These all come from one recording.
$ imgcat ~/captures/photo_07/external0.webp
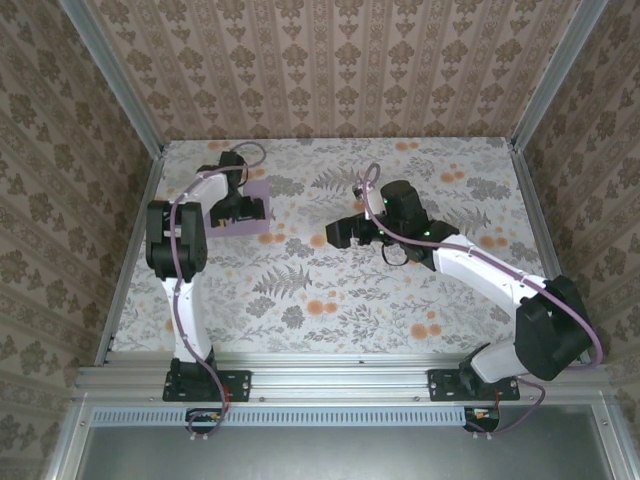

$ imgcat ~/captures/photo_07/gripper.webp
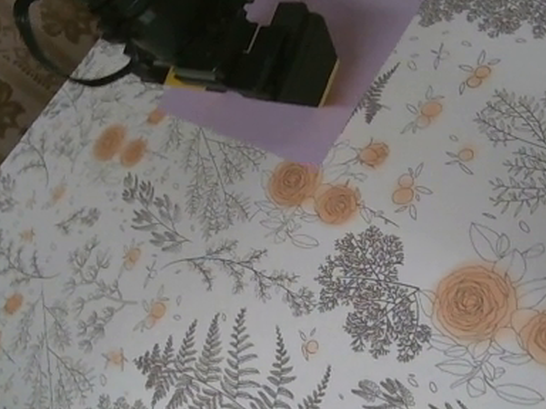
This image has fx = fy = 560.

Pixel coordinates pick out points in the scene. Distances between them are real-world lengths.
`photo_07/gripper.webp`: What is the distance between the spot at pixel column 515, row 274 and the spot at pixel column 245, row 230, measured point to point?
0.176 meters

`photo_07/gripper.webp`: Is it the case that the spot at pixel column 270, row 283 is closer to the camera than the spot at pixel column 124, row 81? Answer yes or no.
yes

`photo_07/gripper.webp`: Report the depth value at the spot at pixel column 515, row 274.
0.271 meters

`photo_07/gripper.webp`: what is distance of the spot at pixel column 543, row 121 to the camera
0.302 meters

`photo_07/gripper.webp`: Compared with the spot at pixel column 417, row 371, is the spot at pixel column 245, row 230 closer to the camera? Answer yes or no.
no

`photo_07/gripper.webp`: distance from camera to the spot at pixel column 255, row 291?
0.349 meters

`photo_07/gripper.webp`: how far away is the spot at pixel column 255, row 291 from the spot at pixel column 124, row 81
0.297 meters

